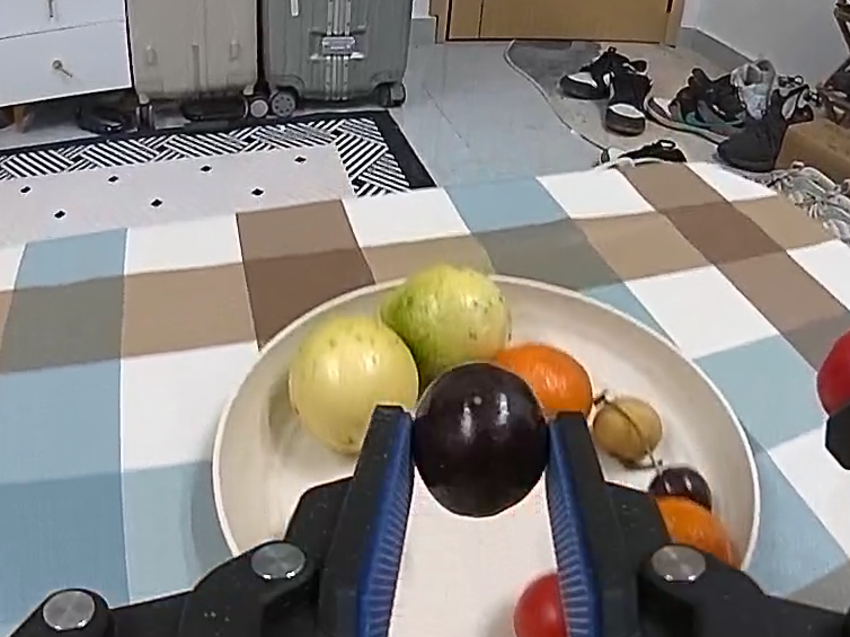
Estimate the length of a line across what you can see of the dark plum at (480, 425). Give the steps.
True size ≈ 2.8 cm
Opposite edges: (480, 363), (480, 518)
Size in pixels = 518 - 363 = 155 px
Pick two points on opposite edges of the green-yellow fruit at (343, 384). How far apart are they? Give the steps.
True size ≈ 5.6 cm
Opposite edges: (301, 420), (399, 338)
Size in pixels = √((399 - 301)² + (420 - 338)²) = 128 px
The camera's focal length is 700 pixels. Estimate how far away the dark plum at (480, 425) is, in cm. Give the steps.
Distance = focal length · true size / size in pixels = 700 · 2.8 / 155 = 12.6 cm
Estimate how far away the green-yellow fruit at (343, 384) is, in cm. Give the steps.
Distance = focal length · true size / size in pixels = 700 · 5.6 / 128 = 30.6 cm
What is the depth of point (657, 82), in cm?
236.7
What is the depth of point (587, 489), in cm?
9.5
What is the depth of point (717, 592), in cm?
7.0
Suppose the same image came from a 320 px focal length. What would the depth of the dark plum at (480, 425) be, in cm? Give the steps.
Distance = focal length · true size / size in pixels = 320 · 2.8 / 155 = 5.8 cm
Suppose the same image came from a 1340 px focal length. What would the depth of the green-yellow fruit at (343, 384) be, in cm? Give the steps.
Distance = focal length · true size / size in pixels = 1340 · 5.6 / 128 = 58.6 cm
